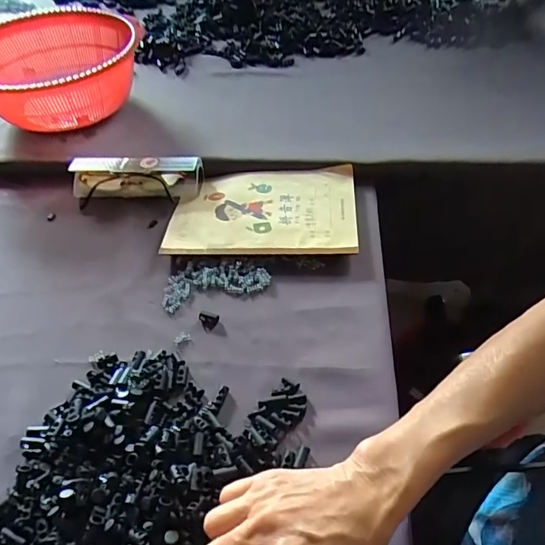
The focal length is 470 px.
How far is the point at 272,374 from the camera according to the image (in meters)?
0.414

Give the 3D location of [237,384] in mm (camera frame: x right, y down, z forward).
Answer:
(-30, 98, 410)

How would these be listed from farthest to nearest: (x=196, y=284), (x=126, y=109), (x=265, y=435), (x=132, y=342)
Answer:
1. (x=126, y=109)
2. (x=196, y=284)
3. (x=132, y=342)
4. (x=265, y=435)

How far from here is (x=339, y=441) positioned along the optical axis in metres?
0.367

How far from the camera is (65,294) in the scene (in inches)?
19.43

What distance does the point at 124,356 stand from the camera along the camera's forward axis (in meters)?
0.437

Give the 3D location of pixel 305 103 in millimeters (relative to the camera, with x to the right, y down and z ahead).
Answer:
(57, -279, 807)

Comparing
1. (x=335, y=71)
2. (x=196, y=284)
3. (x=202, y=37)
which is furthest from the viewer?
(x=202, y=37)

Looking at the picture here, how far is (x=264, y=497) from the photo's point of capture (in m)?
0.280

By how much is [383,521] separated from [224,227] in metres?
0.347

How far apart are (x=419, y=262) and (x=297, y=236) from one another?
26.2 centimetres

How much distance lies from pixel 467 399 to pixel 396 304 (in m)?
0.626

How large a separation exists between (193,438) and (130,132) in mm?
475

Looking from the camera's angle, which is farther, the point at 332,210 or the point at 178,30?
the point at 178,30

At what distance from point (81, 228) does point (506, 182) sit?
514 millimetres

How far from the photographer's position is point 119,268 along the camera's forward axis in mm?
517

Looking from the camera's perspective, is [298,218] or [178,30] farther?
[178,30]

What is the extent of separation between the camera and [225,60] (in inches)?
31.30

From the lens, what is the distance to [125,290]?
49.1 cm

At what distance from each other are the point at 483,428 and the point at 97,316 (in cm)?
35.8

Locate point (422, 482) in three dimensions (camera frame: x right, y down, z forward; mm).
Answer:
(93, 131, 280)

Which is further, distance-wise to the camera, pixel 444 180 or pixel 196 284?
pixel 444 180

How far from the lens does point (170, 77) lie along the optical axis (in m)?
0.780
